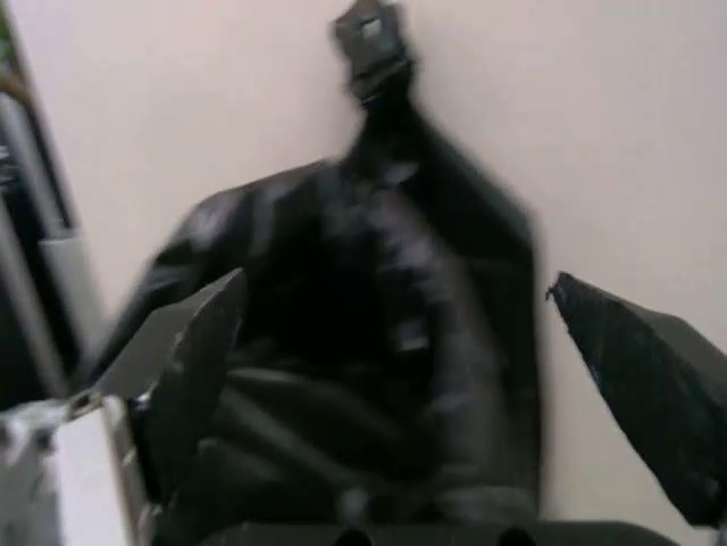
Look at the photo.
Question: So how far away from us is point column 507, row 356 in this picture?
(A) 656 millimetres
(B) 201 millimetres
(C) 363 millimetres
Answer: (C)

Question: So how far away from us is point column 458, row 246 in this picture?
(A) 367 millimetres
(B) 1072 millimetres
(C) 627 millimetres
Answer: (A)

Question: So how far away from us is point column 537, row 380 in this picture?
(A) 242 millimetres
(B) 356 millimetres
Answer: (B)

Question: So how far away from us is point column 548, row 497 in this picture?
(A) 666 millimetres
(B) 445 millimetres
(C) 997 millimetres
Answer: (B)

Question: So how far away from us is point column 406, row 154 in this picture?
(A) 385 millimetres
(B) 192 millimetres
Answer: (A)

